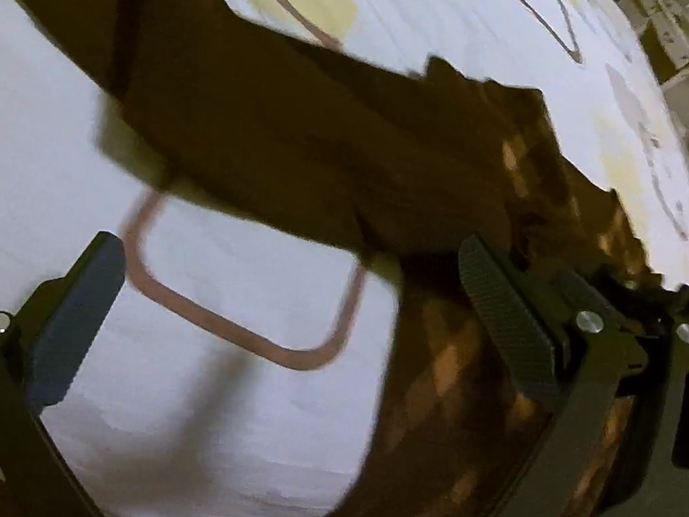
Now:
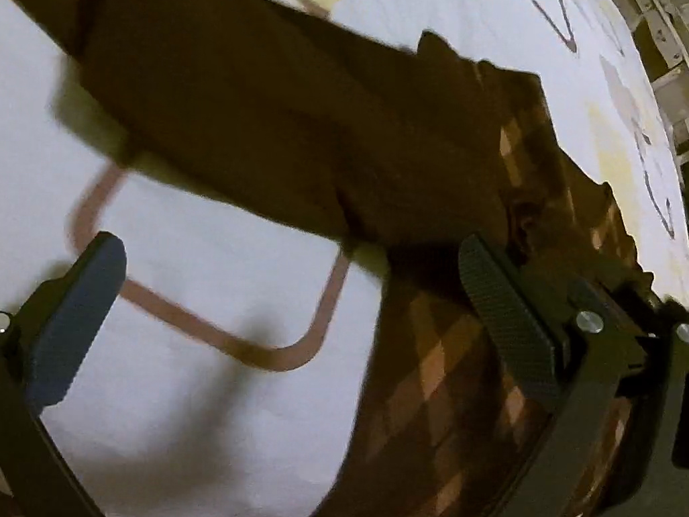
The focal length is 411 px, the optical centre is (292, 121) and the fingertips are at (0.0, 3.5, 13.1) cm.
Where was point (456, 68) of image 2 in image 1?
[462, 89]
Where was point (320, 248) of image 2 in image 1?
[340, 260]
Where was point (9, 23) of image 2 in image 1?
[49, 63]
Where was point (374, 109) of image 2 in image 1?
[385, 132]
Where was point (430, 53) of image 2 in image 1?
[437, 76]
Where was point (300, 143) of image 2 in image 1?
[319, 166]
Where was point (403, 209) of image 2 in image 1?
[414, 221]
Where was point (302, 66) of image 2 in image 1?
[319, 97]
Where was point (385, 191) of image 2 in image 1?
[397, 206]
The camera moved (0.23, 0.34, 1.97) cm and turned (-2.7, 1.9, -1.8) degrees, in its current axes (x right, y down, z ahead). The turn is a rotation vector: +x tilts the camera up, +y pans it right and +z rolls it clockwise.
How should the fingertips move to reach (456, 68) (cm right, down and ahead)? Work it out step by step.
Same point in image 1: (462, 89)
Lens distortion: too large to triangulate
Depth by eye ≈ 24.6 cm
Right of the camera ≈ 10.5 cm
Down from the camera ≈ -3.4 cm
Offset = (right, down, depth) - fingertips = (10.5, -3.4, 24.6) - (0.0, 3.5, 13.1) = (10.5, -6.9, 11.5) cm
Would closing now pinch that exact spot? no
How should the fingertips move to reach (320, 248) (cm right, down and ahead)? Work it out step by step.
Same point in image 1: (340, 260)
Lens distortion: small
With the camera's turn undone = (340, 260) rotated by (2.7, -1.9, 1.8) degrees = (322, 240)
Shift in y = 240 - 248 = -8 px, too small to triangulate
Depth by eye ≈ 16.5 cm
Right of the camera ≈ 1.2 cm
Down from the camera ≈ 5.3 cm
Offset = (right, down, depth) - fingertips = (1.2, 5.3, 16.5) - (0.0, 3.5, 13.1) = (1.2, 1.8, 3.4) cm
Would closing now pinch that exact spot? no
